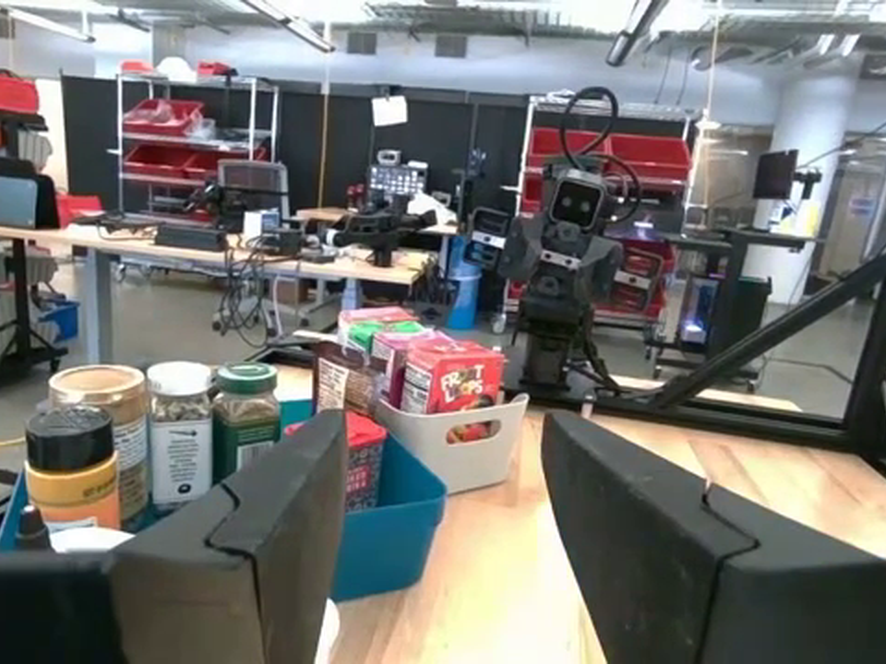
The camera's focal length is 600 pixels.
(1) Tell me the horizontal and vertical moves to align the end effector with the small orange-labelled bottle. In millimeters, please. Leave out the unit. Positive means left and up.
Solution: (187, -125)
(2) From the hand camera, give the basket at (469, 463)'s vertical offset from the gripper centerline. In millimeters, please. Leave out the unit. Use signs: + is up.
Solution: -220
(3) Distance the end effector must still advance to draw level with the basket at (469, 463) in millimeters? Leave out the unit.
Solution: 347
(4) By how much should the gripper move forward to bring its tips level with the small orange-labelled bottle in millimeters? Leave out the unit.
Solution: 182
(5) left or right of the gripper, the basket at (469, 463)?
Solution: right
